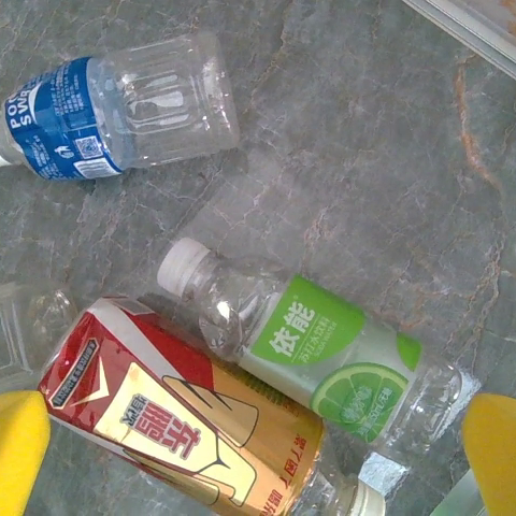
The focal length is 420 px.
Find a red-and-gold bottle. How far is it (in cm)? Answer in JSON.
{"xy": [186, 431], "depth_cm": 19.7}
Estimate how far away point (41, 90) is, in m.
0.22
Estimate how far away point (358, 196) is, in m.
0.26
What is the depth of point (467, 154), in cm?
25.8
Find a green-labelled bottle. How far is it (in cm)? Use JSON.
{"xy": [320, 360], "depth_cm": 20.1}
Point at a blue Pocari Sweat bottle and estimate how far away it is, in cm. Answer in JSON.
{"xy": [100, 112], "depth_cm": 22.5}
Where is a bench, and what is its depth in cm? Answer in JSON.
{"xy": [411, 161], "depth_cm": 26.1}
